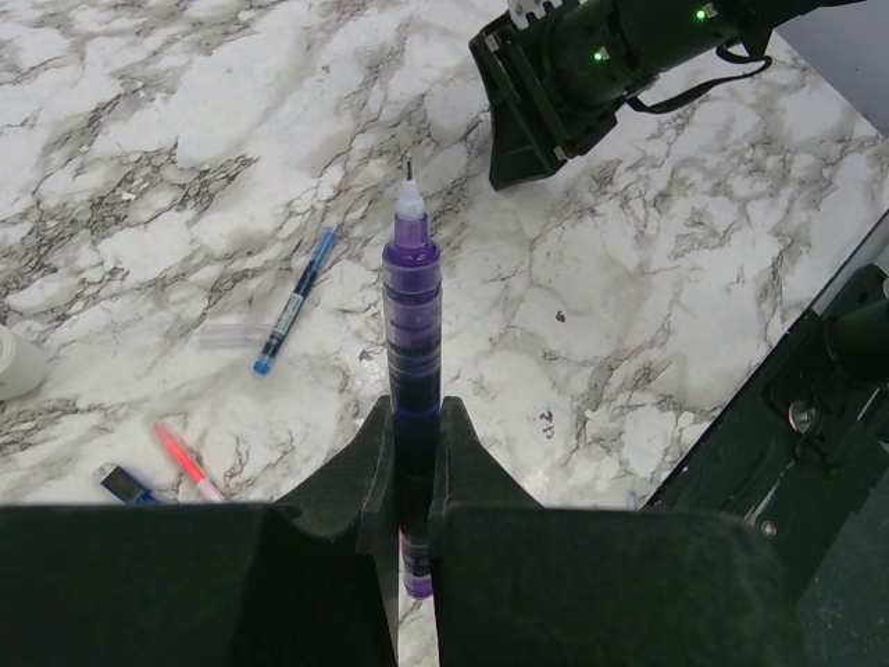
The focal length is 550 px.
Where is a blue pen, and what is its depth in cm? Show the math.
Pixel: (282, 327)
Edges: (258, 373), (334, 228)
Apparent size = sqrt((334 - 258)^2 + (373 - 228)^2) = 164 px
Real size: about 11.7 cm
Depth = focal length * real size / apparent size = 550 * 11.7 / 164 = 39.2 cm
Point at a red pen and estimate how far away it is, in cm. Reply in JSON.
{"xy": [177, 450], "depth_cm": 32.4}
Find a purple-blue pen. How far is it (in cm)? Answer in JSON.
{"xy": [411, 256], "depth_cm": 8.3}
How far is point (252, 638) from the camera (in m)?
0.039
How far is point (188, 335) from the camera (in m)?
0.352
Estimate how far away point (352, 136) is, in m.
0.427
